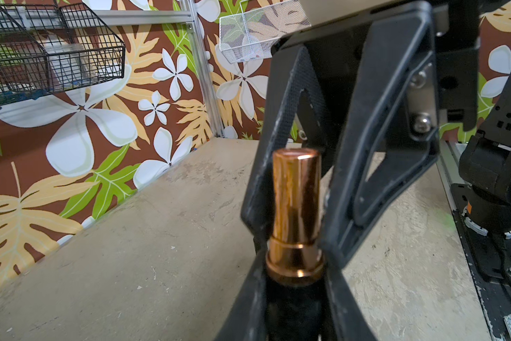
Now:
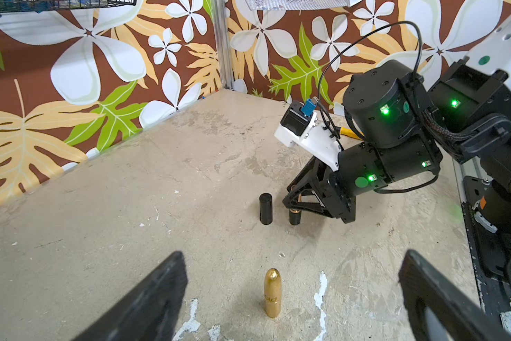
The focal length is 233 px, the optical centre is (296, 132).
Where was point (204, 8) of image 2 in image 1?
[189, 67]
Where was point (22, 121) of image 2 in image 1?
[18, 201]
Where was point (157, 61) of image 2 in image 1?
[147, 122]
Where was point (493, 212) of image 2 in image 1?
[480, 215]
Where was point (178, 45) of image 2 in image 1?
[167, 105]
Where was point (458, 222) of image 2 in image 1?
[451, 231]
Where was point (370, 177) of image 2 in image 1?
hidden
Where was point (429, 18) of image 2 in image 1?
hidden
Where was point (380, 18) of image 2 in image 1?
hidden
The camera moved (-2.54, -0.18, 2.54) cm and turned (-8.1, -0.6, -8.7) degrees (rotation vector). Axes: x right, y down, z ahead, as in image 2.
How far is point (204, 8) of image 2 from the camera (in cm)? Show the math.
Match in image 1: (189, 67)
Lens distortion: small, but non-square pixels can throw off triangulation
Depth: about 73.2 cm
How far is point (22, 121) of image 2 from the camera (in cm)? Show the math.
Match in image 1: (18, 201)
Lens distortion: small
With the camera's turn undone = (18, 201) rotated by (8.1, 0.6, 8.7) degrees = (24, 125)
Parallax in y = 125 - 121 = 4 px, too small to triangulate
Depth: about 41.6 cm
